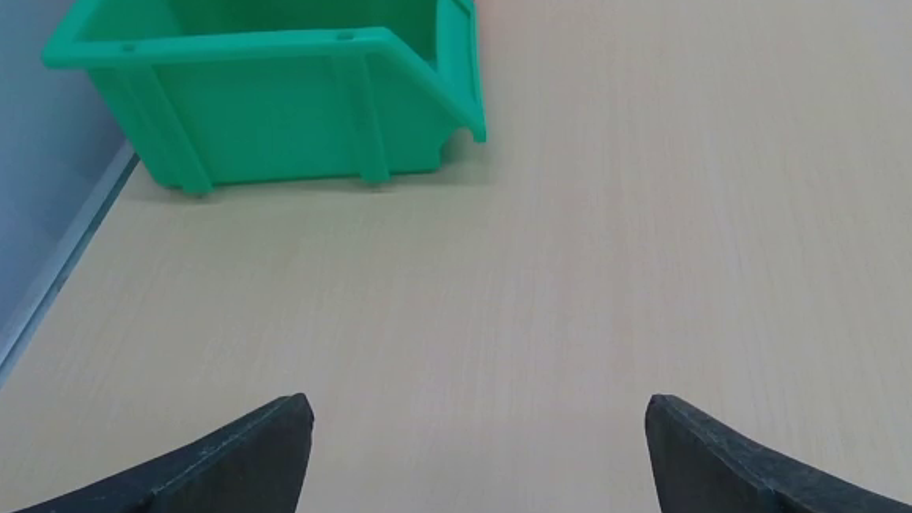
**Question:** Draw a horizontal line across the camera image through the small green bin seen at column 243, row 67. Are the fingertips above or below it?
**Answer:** below

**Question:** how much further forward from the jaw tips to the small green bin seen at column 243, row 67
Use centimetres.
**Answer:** around 17.9 centimetres

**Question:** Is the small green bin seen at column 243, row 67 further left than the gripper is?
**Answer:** yes

